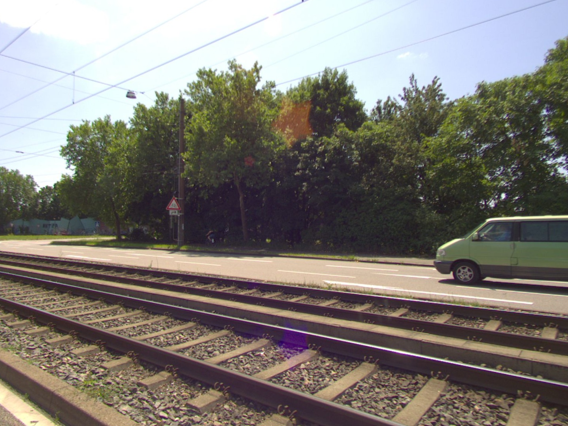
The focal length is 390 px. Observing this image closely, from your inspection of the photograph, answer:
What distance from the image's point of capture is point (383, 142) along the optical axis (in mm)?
25360

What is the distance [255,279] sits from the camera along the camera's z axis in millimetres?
11648

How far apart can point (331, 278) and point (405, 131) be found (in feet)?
54.5

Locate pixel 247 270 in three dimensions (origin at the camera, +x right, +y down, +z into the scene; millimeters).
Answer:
(-1357, 2052, 14396)

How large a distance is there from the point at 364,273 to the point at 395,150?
14.4m

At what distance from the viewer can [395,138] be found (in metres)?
26.3

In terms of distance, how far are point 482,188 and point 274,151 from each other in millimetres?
12852

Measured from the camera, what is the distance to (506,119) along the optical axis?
1967 centimetres

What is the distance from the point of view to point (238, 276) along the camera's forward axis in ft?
40.0

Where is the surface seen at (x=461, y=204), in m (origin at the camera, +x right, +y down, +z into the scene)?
(9.33, -0.44, 21.94)

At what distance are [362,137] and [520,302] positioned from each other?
18774 mm

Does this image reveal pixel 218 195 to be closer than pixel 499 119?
No

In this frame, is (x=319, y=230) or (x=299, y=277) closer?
(x=299, y=277)

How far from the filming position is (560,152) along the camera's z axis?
1862cm

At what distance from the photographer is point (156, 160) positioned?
37.0 metres

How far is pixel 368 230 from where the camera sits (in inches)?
964

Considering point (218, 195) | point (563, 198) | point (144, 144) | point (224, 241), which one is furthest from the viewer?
point (218, 195)

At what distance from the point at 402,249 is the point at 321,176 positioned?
275 inches

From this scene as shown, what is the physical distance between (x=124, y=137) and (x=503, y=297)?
1800 inches

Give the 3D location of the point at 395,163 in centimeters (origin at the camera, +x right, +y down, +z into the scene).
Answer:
(657, -290, 2432)

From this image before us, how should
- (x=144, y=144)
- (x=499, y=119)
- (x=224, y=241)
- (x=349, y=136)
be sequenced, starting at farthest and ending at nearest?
(x=144, y=144)
(x=224, y=241)
(x=349, y=136)
(x=499, y=119)

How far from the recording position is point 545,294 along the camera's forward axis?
9.60 m

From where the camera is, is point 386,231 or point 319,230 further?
point 319,230
